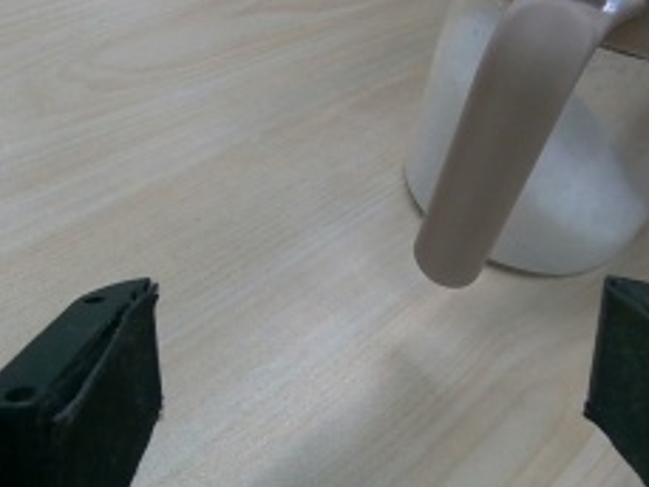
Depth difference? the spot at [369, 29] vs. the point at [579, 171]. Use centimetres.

Looks like 12.1 centimetres.

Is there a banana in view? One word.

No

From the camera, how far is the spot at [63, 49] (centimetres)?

About 24.1 centimetres from the camera.

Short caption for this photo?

Gripper near a handled container on wood

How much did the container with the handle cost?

I can't tell its price from the photo.

